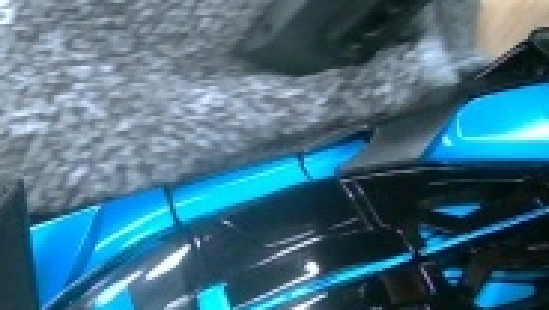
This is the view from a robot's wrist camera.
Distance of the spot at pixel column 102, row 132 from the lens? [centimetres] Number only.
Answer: 10.9
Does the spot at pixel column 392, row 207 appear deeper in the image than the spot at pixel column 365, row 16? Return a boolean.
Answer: false
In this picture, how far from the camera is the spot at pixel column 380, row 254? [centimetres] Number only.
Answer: 9.2
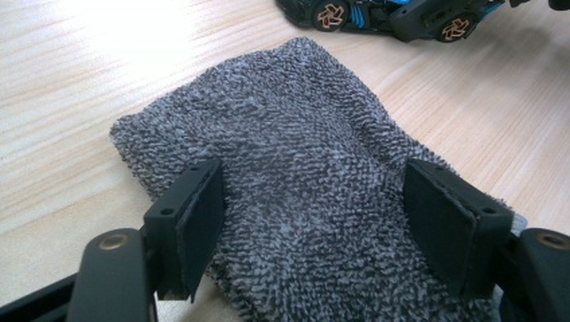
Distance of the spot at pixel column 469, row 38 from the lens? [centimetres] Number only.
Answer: 21.8
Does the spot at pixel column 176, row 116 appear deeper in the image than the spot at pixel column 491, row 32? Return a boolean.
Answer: false
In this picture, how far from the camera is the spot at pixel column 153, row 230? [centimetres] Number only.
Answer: 6.5
